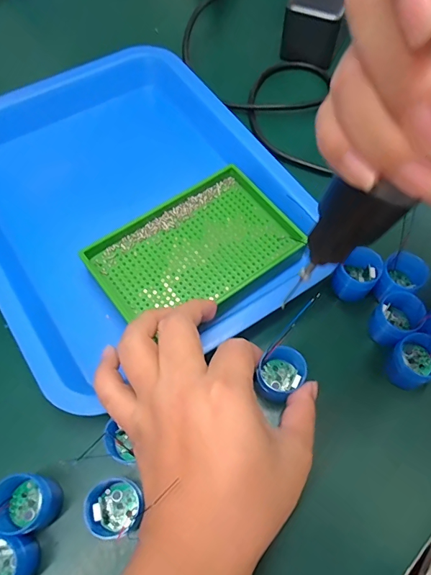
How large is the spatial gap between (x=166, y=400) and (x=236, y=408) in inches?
1.45

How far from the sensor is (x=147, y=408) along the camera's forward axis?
0.201m

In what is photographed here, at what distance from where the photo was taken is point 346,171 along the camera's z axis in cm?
14.2

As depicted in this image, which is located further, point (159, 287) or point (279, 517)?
point (159, 287)

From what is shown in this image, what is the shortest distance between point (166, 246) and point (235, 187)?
0.075 meters

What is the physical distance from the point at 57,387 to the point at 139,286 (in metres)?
0.084

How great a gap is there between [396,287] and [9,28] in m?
0.537

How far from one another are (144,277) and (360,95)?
19.4 centimetres

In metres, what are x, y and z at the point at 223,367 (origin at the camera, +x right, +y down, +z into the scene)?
(0.004, 0.040, 0.199)

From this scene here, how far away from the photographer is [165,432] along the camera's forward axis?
191mm

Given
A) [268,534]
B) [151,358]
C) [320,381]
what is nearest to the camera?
[268,534]

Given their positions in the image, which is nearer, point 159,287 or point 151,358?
point 151,358

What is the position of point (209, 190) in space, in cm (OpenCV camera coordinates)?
(-0.5, -7.5, 32.2)

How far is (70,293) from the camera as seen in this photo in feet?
1.049

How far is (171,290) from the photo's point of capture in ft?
0.922

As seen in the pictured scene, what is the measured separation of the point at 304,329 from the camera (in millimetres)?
288

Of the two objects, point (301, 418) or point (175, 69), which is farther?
point (175, 69)

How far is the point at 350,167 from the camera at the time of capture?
13.9 centimetres

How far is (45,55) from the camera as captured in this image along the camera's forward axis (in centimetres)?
55.0

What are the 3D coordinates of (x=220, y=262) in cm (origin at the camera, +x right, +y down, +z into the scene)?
(0.4, -1.8, 29.4)

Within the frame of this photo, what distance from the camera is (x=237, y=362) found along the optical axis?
0.203m

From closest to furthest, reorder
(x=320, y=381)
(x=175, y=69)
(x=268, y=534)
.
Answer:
(x=268, y=534) → (x=320, y=381) → (x=175, y=69)

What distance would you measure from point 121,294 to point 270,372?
0.114m
